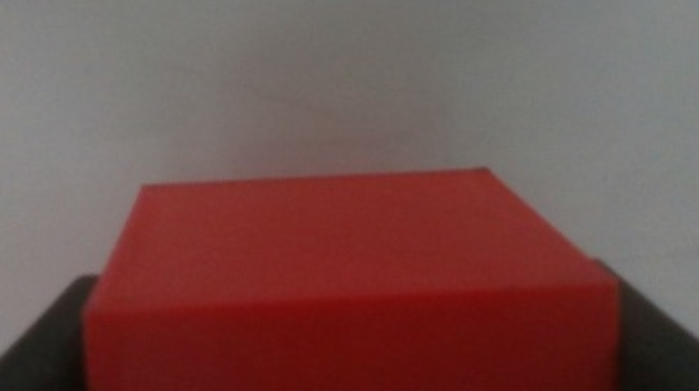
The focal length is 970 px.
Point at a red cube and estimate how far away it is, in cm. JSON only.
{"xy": [353, 323], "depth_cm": 9.2}
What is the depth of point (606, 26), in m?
0.169
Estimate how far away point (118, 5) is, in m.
0.151
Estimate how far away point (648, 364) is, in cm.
9.2
